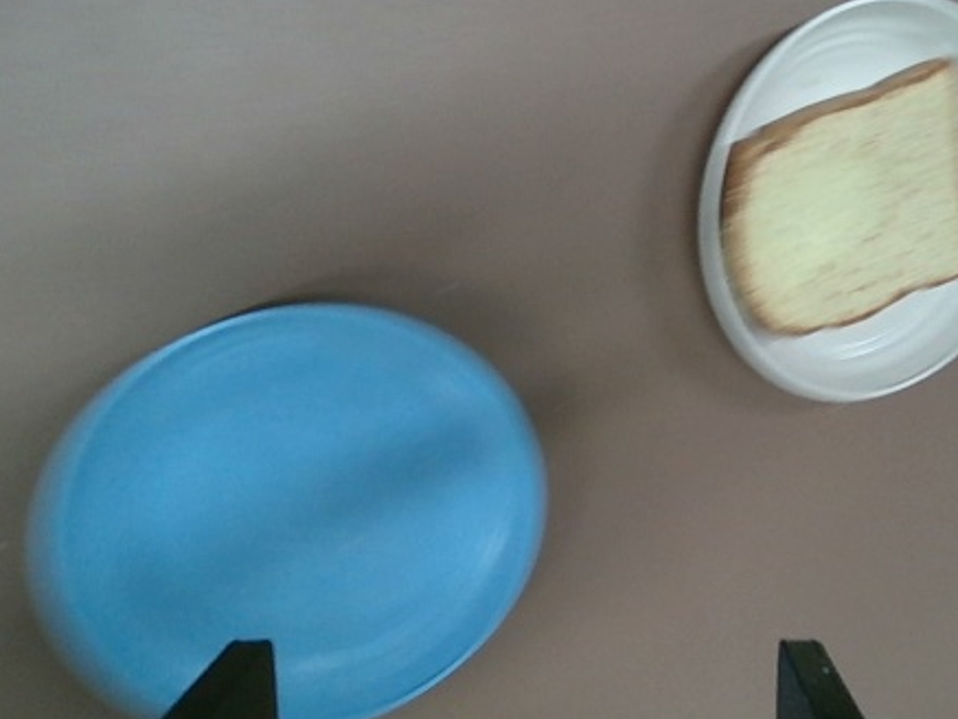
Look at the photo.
On the wrist cam picture, the tan bread slice is away from where the fingers aim, vertically, by 11 cm up.
The blue plate @ (310, 478) lies ahead of the gripper tips, along the gripper axis, by 21 cm.
For the fingertips to be even with the tan bread slice, the arm must advance 27 cm.
The left/right gap between the gripper fingers and the blue plate @ (310, 478) measures 11 cm left.
Relative to the jaws, the side-to-side position of the tan bread slice is 14 cm right.
